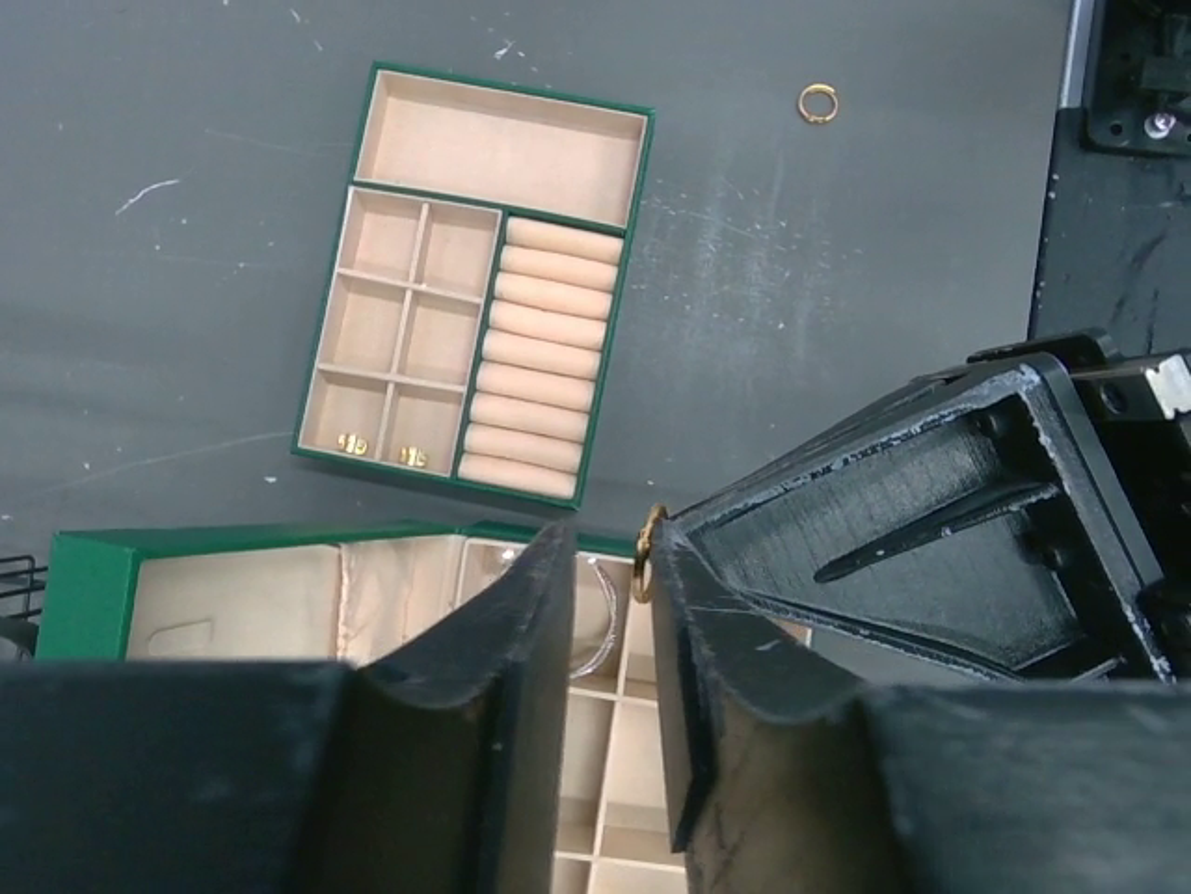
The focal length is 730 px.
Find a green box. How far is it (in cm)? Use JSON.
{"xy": [494, 200], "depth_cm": 40.2}
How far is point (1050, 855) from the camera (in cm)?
2.9
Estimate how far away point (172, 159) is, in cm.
41.2
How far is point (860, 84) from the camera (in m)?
0.403
